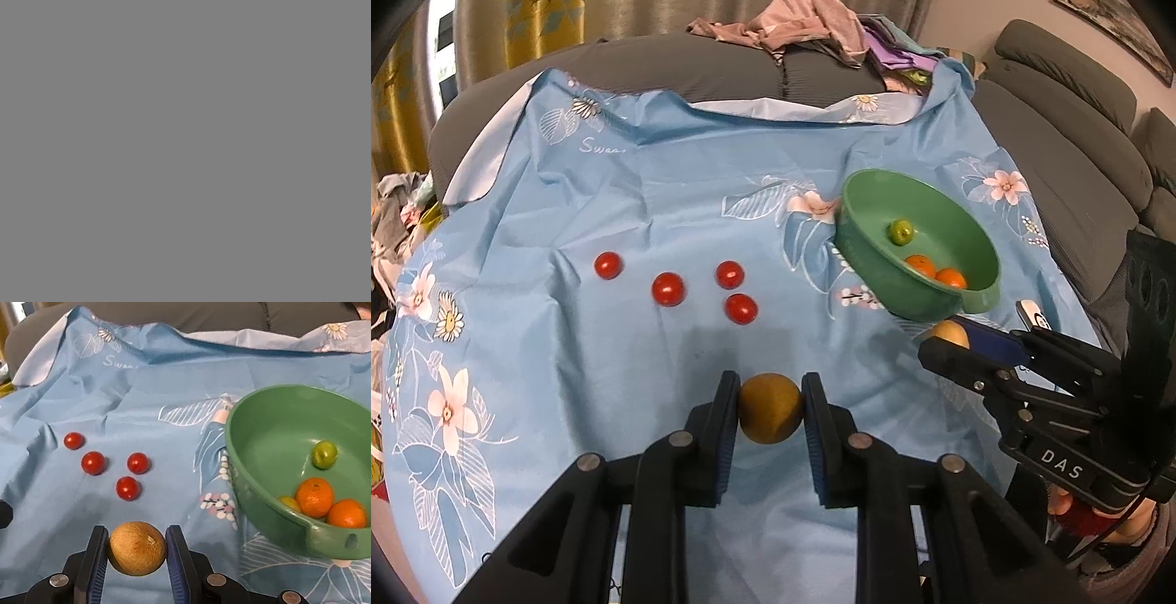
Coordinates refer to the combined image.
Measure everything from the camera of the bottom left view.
Is the spot at (132,432) more distant from the camera than 200 millimeters? Return a boolean. True
The tan fruit near (137,548) is how far from the camera? 100 millimeters.
Find the distance between the spot at (315,458) and the camera. 277 millimeters.
I'm checking: the spot at (123,365) further than 250 millimeters from the camera? Return a boolean. True
Estimate the distance that separates the spot at (123,488) and the tan fruit near (137,548). 176 millimeters.
between the spot at (123,488) and the spot at (84,586) which is further from camera The spot at (123,488).
Tell me if the spot at (29,375) is nearer to the camera than 320 millimeters. Return a boolean. False
